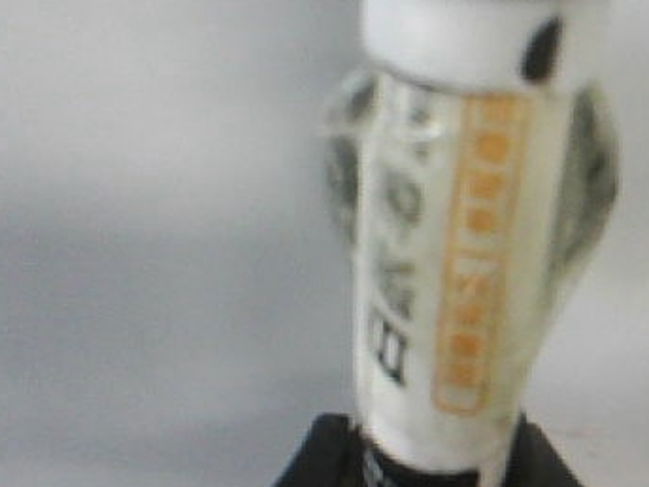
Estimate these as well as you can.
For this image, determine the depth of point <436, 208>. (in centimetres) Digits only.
7.8
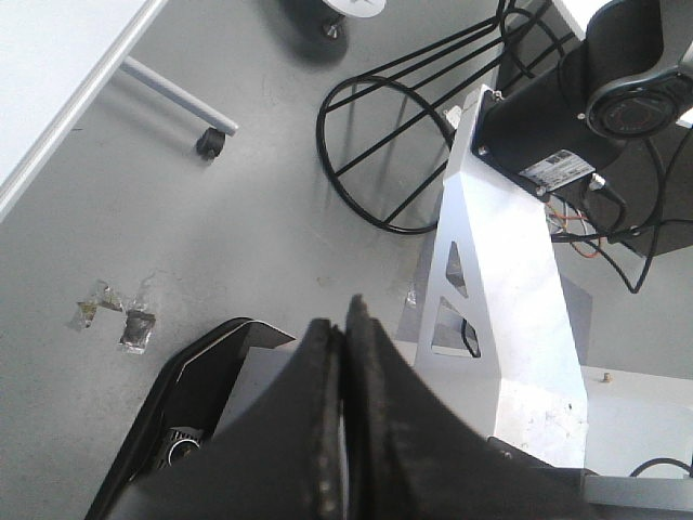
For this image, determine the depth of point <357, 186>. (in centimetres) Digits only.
144.0
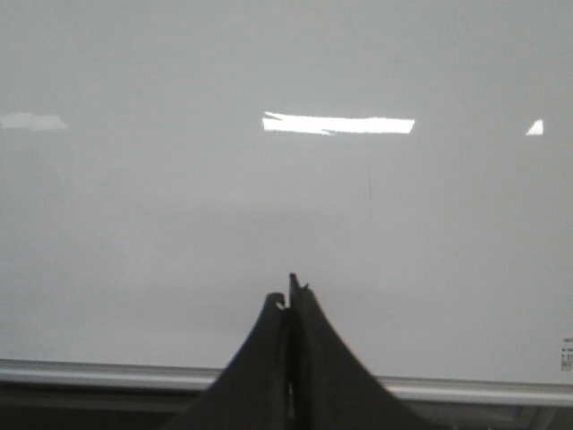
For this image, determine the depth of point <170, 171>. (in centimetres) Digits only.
35.0
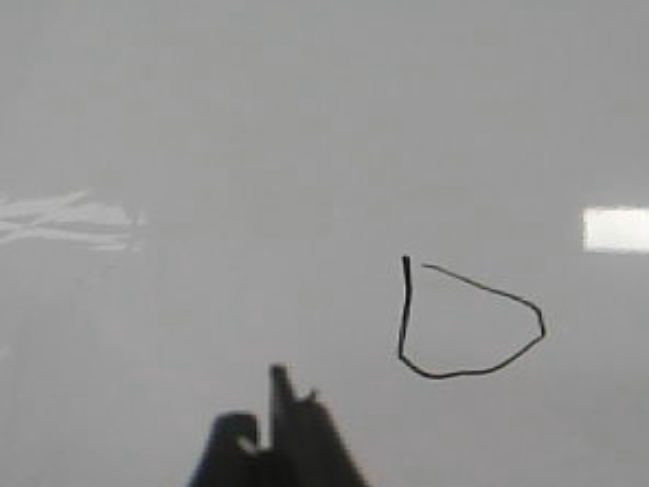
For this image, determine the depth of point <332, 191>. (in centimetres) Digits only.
41.3
